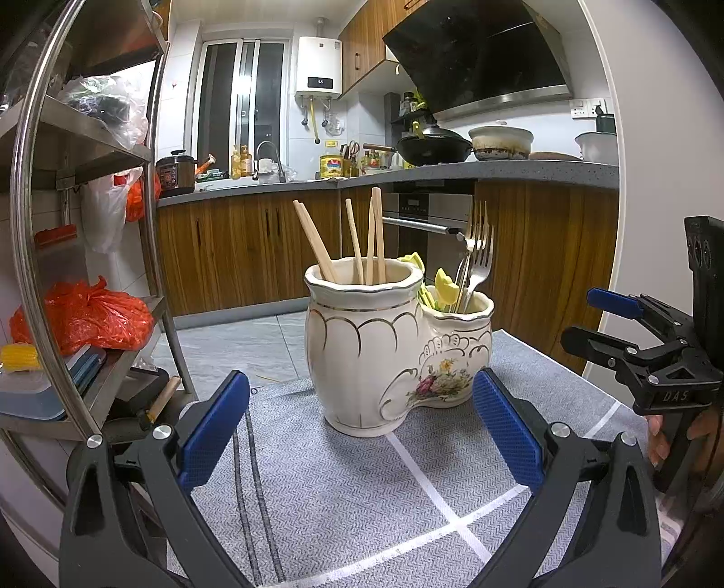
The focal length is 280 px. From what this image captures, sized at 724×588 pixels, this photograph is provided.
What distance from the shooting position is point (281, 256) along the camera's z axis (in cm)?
157.5

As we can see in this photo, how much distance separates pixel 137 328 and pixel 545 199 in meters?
0.887

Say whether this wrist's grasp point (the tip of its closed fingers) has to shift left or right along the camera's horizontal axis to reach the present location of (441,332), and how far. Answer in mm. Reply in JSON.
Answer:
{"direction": "right", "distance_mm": 66}

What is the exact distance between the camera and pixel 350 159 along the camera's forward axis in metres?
1.871

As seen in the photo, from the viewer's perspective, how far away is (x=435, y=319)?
0.702 feet

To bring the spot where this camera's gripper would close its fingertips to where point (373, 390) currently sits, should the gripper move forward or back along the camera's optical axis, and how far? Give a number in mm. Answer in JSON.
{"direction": "forward", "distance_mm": 51}

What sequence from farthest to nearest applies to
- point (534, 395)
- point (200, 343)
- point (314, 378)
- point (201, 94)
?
point (201, 94), point (200, 343), point (534, 395), point (314, 378)

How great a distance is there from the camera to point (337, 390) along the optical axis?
188mm

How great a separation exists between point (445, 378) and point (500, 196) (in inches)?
21.55

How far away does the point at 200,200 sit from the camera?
4.207ft

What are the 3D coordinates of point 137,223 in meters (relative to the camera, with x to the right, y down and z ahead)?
(-1.239, -0.412, 1.160)

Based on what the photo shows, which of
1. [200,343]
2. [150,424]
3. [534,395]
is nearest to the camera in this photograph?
[534,395]

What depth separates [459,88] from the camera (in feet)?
3.460

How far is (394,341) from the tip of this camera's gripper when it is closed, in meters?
0.053

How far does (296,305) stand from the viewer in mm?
1711

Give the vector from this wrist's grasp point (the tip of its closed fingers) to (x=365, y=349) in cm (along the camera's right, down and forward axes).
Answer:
(0.5, -0.1, 4.4)

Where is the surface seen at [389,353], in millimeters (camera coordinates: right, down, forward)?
(20, 37, 178)

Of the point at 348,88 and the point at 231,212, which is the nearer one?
the point at 231,212

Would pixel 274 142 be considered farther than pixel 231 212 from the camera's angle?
Yes

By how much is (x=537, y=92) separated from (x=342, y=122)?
1566 millimetres

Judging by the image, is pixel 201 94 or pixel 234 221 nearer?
pixel 234 221

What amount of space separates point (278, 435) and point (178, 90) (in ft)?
7.434

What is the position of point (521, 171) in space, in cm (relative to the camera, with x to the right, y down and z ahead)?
(34.8, -26.9, 47.8)

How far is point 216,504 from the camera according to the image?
13.5 cm

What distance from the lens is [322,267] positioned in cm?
21.4

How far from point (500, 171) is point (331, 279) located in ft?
1.778

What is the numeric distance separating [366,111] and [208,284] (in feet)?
5.377
